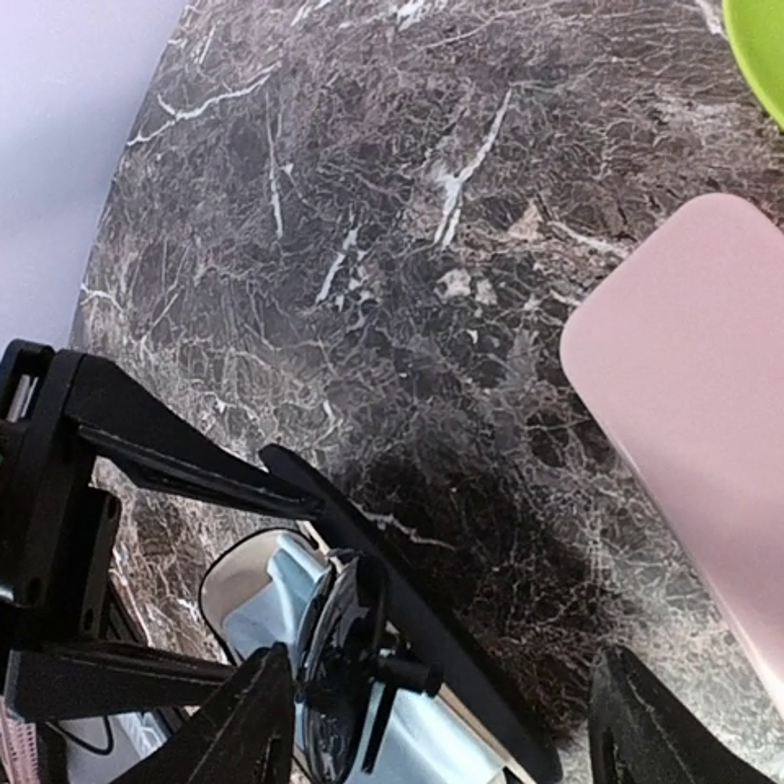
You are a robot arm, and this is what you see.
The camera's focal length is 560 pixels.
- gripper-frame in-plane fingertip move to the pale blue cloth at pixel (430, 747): left by 0.4 cm and down by 10.6 cm
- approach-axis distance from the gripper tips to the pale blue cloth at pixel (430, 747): 4.2 cm
